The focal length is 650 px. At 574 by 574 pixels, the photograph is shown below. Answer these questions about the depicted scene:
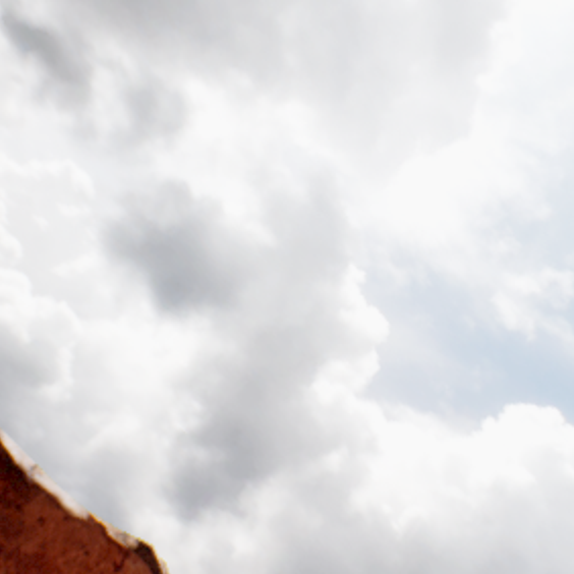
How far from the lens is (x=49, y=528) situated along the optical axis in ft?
53.5

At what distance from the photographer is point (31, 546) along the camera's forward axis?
635 inches

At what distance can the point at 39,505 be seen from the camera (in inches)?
629

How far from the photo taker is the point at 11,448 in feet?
51.9

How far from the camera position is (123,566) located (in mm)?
18324

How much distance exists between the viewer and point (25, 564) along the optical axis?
53.2 ft

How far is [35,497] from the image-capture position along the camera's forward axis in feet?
52.4
